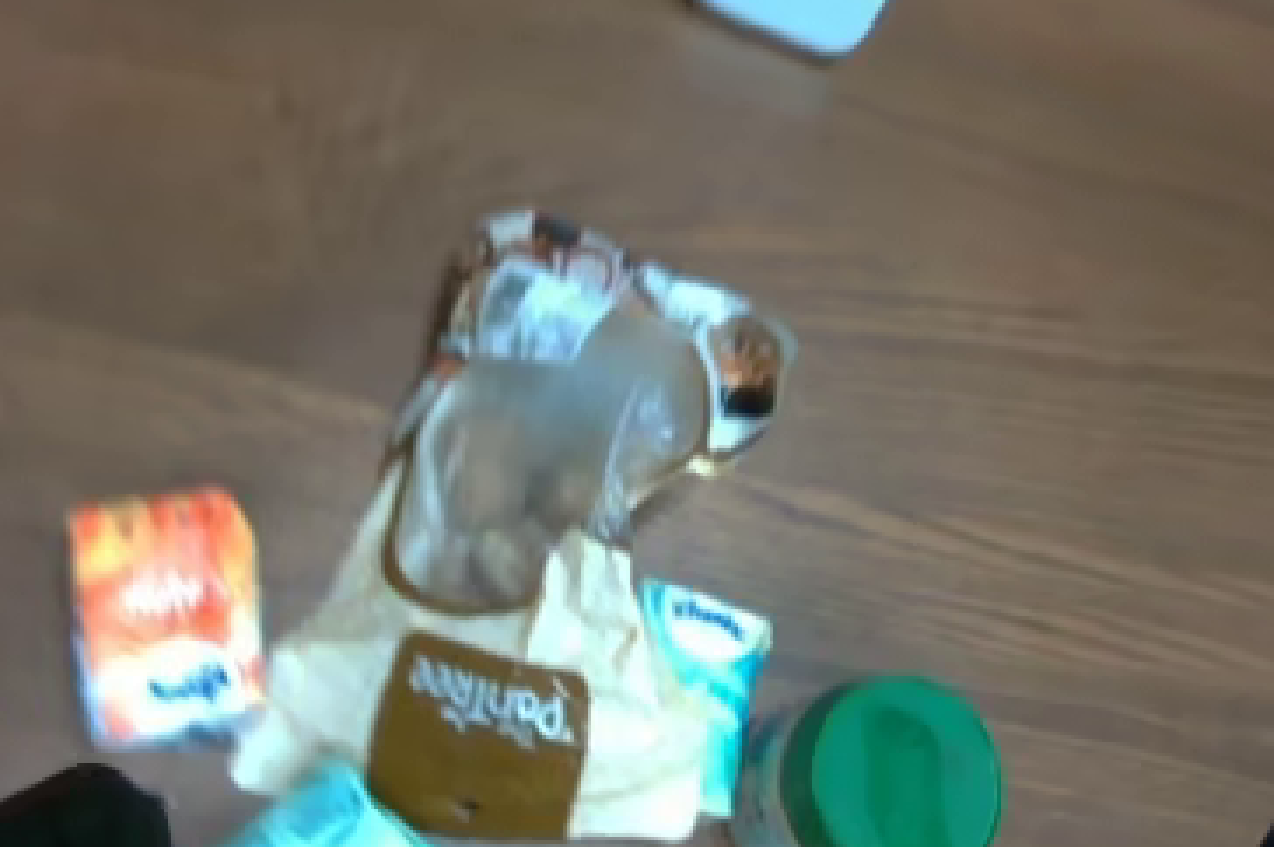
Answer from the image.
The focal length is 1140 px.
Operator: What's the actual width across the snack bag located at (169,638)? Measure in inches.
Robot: Approximately 2.1 in
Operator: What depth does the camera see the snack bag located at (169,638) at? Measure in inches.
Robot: Approximately 13.9 in
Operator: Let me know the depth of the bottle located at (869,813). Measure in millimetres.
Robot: Approximately 345 mm
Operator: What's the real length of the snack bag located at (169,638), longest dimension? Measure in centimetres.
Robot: Approximately 7.7 cm
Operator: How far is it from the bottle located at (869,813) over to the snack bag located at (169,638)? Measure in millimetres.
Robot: Approximately 223 mm
